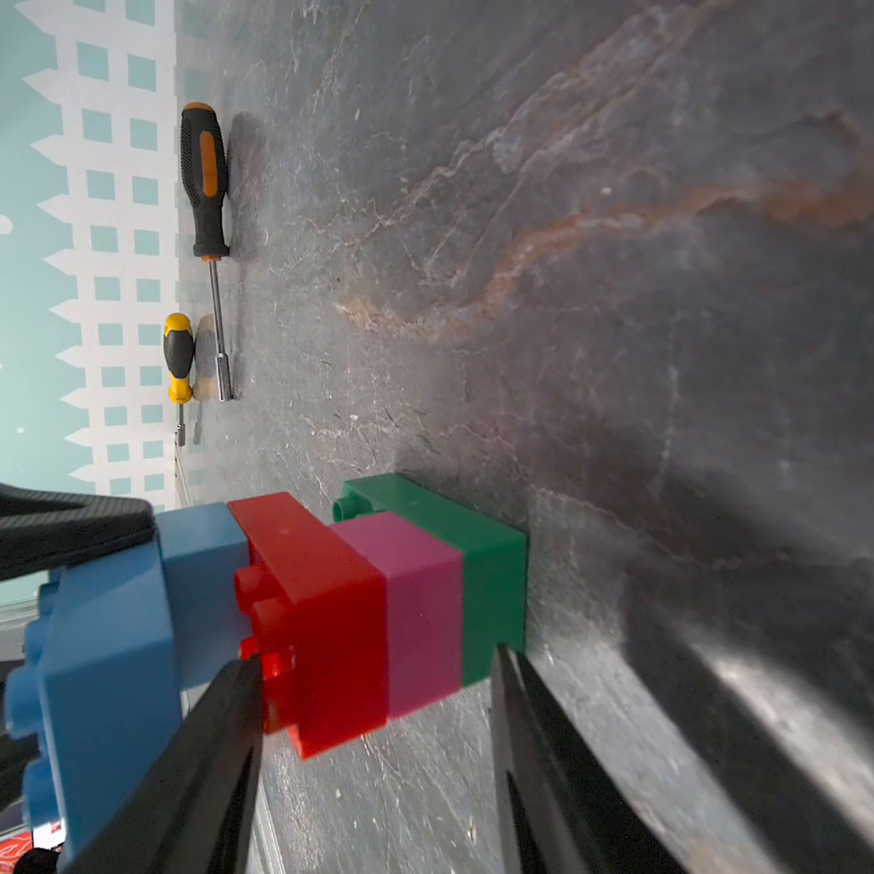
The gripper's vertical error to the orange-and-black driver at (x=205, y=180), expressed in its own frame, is 3.0 inches up.
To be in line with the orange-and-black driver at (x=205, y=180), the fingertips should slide 4.8 inches left.
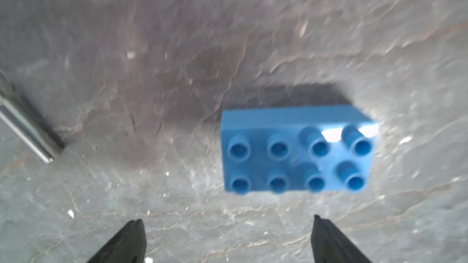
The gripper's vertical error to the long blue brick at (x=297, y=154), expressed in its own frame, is 1.3 inches up.
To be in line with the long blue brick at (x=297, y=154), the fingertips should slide 1.2 inches right.
